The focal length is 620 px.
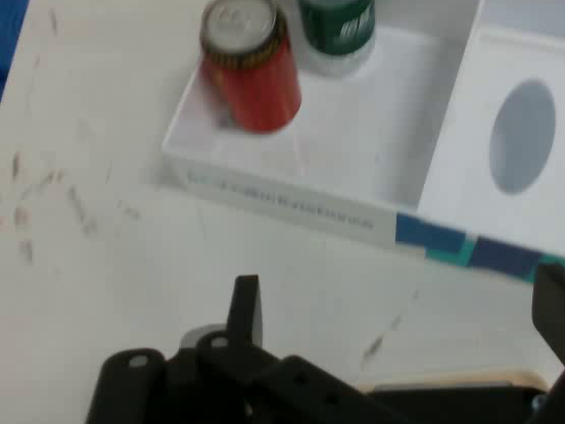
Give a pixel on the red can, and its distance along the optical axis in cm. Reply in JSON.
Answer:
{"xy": [250, 61], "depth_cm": 42.1}

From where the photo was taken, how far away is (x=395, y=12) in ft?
1.655

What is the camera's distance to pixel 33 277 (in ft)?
1.668

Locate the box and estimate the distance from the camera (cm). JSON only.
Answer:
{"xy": [304, 201], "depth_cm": 45.1}

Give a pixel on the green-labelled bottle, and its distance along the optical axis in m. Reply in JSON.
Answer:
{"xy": [333, 17], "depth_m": 0.449}

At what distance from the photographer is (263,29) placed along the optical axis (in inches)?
16.46

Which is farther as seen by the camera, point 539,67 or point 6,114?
point 6,114

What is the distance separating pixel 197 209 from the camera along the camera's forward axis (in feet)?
1.682

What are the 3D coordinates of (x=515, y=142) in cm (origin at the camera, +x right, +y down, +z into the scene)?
(16.3, -4.9, 43.2)

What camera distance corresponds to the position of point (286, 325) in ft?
1.542

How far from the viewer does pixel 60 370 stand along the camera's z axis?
0.476 meters

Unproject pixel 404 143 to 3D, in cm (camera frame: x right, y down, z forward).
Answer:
(9.7, -5.5, 49.0)

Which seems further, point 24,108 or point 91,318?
point 24,108

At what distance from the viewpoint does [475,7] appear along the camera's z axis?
1.533ft

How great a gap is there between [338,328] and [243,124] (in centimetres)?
18.0

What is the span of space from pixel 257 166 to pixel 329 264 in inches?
3.86

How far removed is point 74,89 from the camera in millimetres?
568

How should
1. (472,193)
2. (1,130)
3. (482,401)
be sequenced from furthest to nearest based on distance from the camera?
1. (1,130)
2. (472,193)
3. (482,401)

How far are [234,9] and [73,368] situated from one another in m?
0.291

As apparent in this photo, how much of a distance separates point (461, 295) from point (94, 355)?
0.925 ft
